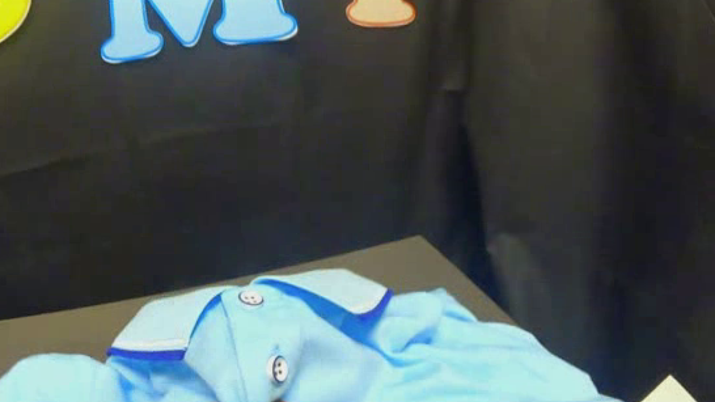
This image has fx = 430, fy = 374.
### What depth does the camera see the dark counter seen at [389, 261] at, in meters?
Depth: 0.332m.

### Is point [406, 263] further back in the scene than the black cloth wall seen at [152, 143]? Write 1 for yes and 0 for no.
0

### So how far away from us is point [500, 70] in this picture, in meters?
Close to 0.857m.

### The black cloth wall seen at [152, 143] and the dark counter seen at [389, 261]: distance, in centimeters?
Estimated: 57.0cm.

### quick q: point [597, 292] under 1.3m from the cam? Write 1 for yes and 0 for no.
1

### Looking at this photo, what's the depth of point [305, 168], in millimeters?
Roughly 875mm.

